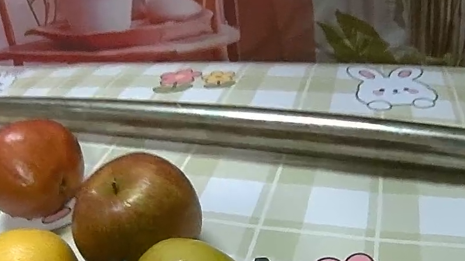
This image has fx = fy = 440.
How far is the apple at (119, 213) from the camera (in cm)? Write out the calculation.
Real size ~ 6.4 cm
Endpoints: (73, 235), (190, 182)
Size in pixels = sqrt((190 - 73)**2 + (235 - 182)**2) = 128 px
Depth = focal length * real size / size in pixels = 440 * 6.4 / 128 = 22.0 cm
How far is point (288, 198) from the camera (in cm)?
26.4
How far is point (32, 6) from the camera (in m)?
0.699
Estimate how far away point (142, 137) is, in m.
0.345
